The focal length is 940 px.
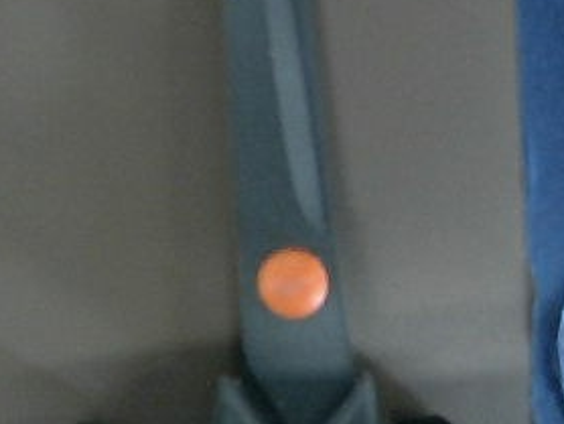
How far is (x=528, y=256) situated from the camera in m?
0.150

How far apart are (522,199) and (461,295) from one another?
17mm

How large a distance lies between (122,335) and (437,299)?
0.158ft

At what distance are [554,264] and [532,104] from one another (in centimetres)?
2.5

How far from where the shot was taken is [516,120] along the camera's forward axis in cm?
14.6

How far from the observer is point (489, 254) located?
5.86 inches

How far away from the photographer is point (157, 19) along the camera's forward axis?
0.136 m

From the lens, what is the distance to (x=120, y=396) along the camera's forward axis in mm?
145

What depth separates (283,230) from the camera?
0.456 feet

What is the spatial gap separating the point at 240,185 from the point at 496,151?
0.130 ft

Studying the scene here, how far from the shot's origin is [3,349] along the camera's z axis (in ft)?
0.462

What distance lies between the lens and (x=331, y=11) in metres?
0.139

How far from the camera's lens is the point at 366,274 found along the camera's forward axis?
147 mm

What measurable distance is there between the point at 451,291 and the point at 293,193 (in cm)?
3.0

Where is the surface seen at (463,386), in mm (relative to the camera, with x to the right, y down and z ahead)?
(28, 27, 152)

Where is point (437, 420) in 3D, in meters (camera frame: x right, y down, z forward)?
(0.024, 0.032, 0.153)

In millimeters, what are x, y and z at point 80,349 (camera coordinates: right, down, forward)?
(-31, 21, 143)

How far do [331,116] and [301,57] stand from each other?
1.1 cm
